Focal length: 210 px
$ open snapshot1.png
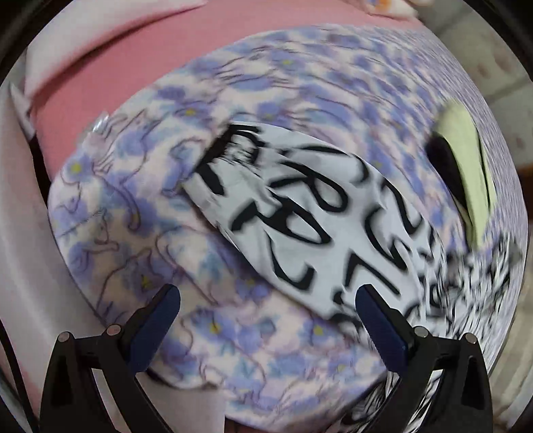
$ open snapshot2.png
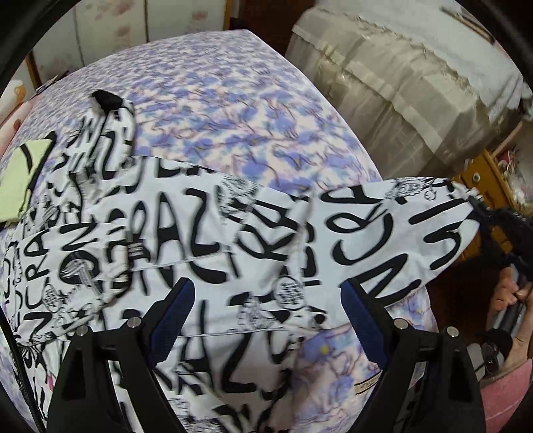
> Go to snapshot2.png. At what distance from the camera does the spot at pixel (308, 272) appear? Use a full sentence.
The spot at pixel (308, 272) has a depth from the camera of 28.3 cm.
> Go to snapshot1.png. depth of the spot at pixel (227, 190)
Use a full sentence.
The spot at pixel (227, 190) is at a depth of 19.4 cm.
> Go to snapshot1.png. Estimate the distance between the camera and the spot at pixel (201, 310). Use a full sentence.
The z-distance from the camera to the spot at pixel (201, 310) is 19.8 cm.
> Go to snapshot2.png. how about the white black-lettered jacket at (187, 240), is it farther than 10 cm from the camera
Yes.
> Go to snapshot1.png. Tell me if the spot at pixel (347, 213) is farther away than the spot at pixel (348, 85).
No.
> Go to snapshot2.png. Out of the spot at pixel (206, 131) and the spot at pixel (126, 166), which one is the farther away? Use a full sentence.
Comparing the spot at pixel (126, 166) and the spot at pixel (206, 131), the more distant object is the spot at pixel (206, 131).
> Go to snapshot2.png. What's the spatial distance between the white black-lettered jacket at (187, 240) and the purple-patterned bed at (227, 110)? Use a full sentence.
In the real scene, the white black-lettered jacket at (187, 240) and the purple-patterned bed at (227, 110) are separated by 32.1 cm, point to point.
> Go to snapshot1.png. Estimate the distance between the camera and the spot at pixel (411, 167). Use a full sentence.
Along the camera's viewing axis, the spot at pixel (411, 167) is 27.4 cm out.
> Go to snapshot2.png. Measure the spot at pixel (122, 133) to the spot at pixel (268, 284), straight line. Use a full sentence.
The segment joining the spot at pixel (122, 133) and the spot at pixel (268, 284) has a length of 39.4 cm.
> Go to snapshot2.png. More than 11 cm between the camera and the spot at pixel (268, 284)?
Yes.
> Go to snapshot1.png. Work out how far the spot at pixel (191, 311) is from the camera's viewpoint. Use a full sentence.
Seen from the camera, the spot at pixel (191, 311) lies at a depth of 19.5 cm.
